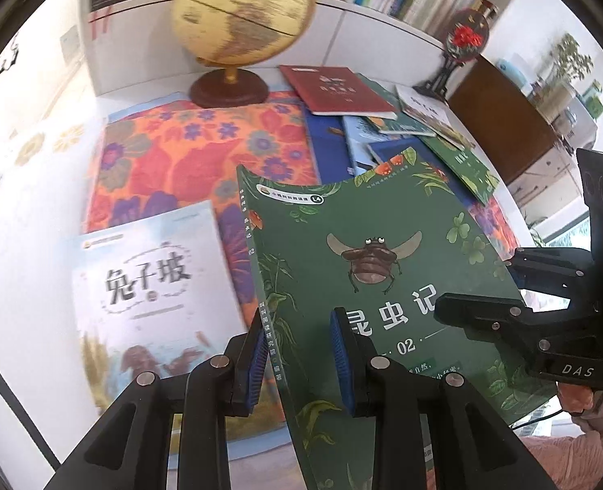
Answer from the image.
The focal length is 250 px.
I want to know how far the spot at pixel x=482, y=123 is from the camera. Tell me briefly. Estimated at 57.7 centimetres.
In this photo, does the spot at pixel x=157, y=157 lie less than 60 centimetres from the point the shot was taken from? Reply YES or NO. YES
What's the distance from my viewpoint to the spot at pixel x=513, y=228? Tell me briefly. Estimated at 42.1 centimetres.
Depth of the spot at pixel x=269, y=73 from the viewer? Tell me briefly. Roughly 42.2 centimetres from the viewpoint.
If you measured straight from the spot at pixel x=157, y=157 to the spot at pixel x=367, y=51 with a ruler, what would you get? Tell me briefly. Close to 53.2 centimetres.
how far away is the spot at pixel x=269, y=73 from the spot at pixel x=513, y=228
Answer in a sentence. They're about 63.9 centimetres apart.
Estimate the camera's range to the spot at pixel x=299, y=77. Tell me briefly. Roughly 41.2 centimetres from the viewpoint.
